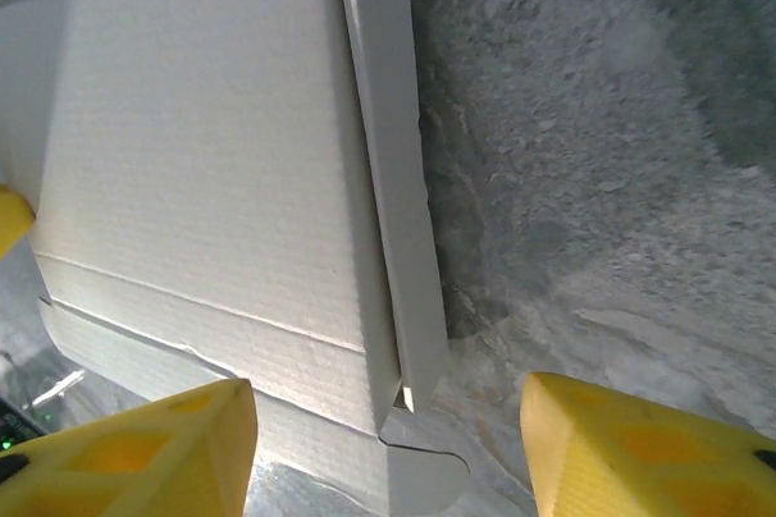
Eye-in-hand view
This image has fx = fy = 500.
### What's the planar correction from the current tool axis to the box @ (200, 120)?
Left: 5.0 centimetres / up: 3.6 centimetres.

### How far does the hand have to reach forward to get level with the box @ (200, 120)?
6.4 centimetres.

